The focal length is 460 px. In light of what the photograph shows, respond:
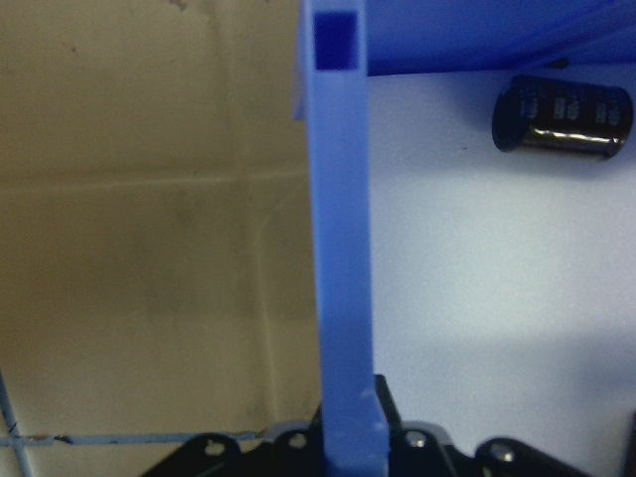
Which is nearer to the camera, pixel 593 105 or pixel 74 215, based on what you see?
pixel 593 105

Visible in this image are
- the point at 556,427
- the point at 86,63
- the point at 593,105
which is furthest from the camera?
the point at 556,427

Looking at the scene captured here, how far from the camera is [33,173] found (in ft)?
1.144

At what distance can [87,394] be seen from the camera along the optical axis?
40.1cm

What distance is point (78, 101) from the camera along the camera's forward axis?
1.095 feet

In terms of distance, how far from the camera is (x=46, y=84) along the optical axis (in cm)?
33.1

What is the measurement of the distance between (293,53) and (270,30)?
2.2 centimetres

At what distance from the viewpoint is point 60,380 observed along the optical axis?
1.305 feet

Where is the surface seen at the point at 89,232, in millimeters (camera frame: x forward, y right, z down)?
(360, -182, -5)

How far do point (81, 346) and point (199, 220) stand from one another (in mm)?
155

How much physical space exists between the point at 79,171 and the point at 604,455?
0.482m

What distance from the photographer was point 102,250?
0.364 metres

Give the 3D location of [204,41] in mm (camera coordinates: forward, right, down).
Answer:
(321, -82, -137)

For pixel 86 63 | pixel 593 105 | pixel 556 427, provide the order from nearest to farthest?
pixel 593 105 → pixel 86 63 → pixel 556 427

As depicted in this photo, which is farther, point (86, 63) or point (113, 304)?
point (113, 304)

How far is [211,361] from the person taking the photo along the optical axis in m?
0.389

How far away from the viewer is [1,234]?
362 millimetres

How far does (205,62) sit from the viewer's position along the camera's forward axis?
1.064ft

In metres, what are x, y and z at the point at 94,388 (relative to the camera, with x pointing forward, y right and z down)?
(0.399, -0.198, 0.131)

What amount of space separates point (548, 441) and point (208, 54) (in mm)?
403

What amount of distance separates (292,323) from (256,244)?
7.2 cm

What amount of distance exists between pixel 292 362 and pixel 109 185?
0.666ft
